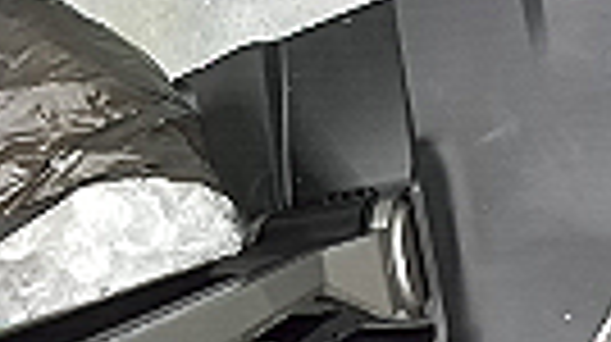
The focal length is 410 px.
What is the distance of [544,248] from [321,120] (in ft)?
0.964

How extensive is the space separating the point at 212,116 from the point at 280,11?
23.2cm

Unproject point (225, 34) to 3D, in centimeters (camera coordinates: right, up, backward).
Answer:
(-14.9, 25.9, -79.6)

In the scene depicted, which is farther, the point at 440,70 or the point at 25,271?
the point at 440,70

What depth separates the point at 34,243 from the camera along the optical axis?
0.304 metres

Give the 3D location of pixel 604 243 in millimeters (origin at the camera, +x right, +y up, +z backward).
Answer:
(273, -67, -360)

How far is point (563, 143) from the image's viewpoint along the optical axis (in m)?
0.373

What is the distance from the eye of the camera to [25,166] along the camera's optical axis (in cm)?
30.0

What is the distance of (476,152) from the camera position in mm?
404

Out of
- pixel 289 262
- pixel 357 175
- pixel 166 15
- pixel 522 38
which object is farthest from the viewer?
pixel 166 15

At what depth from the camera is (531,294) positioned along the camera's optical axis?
0.374 meters

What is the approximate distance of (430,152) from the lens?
1.400ft

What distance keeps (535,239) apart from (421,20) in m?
0.256

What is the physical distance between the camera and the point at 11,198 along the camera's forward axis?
297 mm

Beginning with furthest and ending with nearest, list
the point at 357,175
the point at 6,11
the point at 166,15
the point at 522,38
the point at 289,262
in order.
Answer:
1. the point at 166,15
2. the point at 357,175
3. the point at 522,38
4. the point at 6,11
5. the point at 289,262

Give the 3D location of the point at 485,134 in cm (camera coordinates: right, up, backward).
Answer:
(17.9, 3.6, -40.1)

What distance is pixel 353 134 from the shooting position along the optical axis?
515 mm

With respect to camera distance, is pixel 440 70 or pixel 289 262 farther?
pixel 440 70

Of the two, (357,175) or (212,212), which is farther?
(357,175)

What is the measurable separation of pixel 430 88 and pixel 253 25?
410mm

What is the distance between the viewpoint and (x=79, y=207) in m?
0.309

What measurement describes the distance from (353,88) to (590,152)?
0.872 feet

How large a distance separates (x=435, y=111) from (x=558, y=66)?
0.119m
